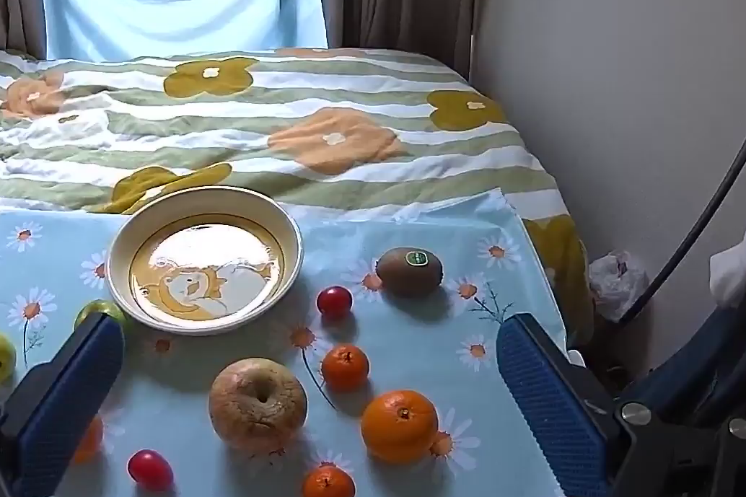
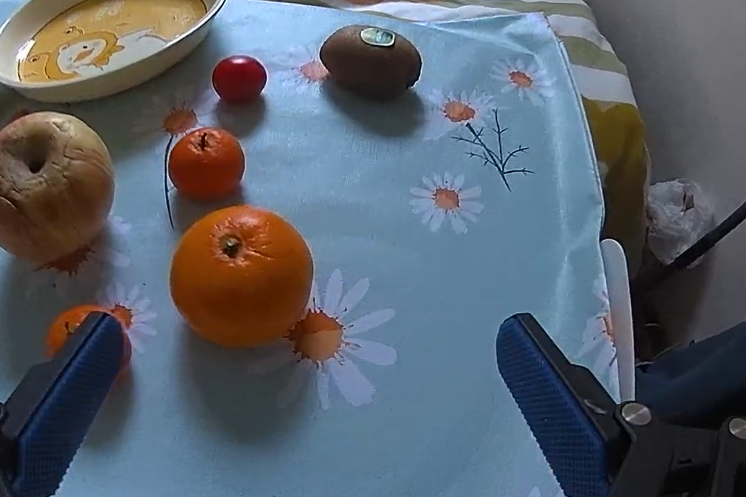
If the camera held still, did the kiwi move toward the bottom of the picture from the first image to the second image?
No

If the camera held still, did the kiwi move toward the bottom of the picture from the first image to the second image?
No

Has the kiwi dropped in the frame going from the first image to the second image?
No

